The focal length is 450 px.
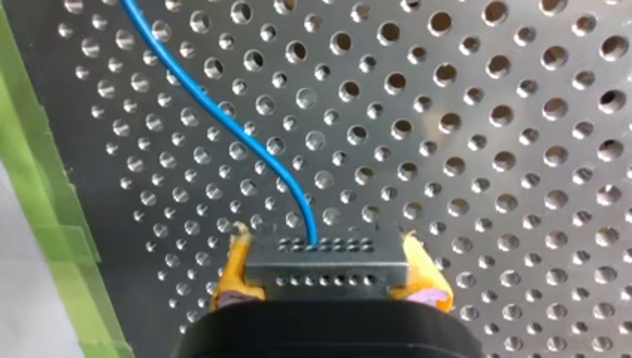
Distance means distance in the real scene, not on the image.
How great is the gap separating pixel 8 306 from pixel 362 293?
0.316m

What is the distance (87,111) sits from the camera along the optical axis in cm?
23.1

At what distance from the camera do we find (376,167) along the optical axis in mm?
207

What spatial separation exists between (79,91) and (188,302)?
0.132 m

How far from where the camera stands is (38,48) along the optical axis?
222mm

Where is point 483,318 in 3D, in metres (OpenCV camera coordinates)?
(0.084, 0.064, 0.228)

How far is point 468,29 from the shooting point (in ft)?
0.574

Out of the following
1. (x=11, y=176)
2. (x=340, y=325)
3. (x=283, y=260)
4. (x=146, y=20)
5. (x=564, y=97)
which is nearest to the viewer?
(x=340, y=325)

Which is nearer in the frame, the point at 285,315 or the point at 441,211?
the point at 285,315

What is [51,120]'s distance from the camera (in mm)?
238

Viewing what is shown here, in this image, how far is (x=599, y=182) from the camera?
0.188 meters

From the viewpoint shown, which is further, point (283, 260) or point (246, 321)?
point (283, 260)

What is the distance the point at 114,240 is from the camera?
0.866 feet

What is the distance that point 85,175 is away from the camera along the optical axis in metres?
0.248

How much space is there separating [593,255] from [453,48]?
0.368 feet

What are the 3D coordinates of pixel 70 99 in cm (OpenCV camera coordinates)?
(-12.6, -4.7, 23.0)

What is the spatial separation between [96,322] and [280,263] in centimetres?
24.2

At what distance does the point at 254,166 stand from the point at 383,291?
0.124m

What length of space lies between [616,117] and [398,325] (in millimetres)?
150

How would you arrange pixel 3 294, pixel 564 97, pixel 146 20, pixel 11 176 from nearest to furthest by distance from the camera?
1. pixel 564 97
2. pixel 146 20
3. pixel 11 176
4. pixel 3 294

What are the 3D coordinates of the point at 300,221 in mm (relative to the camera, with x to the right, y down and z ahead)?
(-9, 15, 229)

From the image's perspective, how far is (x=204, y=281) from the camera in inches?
10.27

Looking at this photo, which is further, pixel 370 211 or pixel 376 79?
pixel 370 211
